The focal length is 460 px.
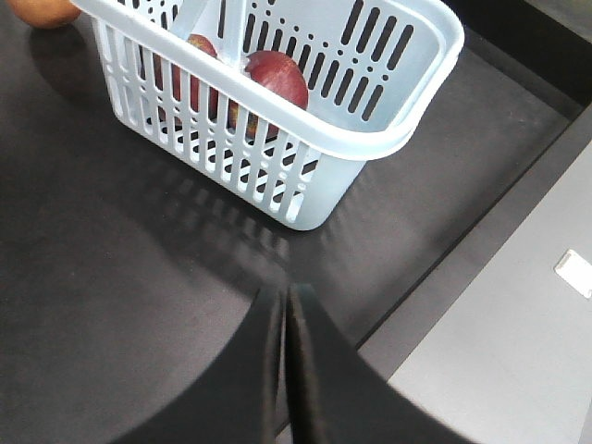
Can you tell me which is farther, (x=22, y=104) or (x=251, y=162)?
(x=22, y=104)

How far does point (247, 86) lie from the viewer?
0.270 meters

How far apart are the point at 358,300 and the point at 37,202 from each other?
0.879 ft

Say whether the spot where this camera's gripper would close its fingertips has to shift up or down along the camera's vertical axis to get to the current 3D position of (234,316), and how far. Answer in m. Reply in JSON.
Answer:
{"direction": "down", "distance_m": 0.055}

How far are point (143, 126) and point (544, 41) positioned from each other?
1.643 feet

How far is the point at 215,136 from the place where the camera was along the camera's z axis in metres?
0.344

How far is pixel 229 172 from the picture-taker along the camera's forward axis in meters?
0.390

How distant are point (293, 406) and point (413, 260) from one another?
32.9 centimetres

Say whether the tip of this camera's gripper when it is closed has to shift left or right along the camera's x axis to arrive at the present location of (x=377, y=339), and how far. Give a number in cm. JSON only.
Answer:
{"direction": "right", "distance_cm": 5.8}

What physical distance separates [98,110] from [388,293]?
1.018 feet

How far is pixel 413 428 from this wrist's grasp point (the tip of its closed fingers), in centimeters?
6.2

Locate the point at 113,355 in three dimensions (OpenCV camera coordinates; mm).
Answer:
(-117, 103, 311)

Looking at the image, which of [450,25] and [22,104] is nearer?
[450,25]

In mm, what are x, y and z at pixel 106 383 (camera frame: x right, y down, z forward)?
(-117, 117, 301)

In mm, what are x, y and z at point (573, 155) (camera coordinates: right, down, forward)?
(265, -44, 424)

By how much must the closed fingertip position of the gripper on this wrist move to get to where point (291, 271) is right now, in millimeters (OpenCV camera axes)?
(5, 26, 254)

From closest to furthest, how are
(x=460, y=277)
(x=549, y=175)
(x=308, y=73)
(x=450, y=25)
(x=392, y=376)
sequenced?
1. (x=392, y=376)
2. (x=460, y=277)
3. (x=450, y=25)
4. (x=549, y=175)
5. (x=308, y=73)

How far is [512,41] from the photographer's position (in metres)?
0.603

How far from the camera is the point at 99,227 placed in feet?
1.191

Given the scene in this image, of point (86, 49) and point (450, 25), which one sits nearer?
point (450, 25)

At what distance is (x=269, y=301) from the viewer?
10.5 centimetres

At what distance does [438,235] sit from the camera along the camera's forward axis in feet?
1.390

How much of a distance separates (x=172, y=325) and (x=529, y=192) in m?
0.306

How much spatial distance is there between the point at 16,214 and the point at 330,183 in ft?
0.798

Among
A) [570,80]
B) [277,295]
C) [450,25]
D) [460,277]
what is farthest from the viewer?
[570,80]

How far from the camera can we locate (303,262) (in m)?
0.381

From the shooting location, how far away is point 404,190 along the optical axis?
44.8 cm
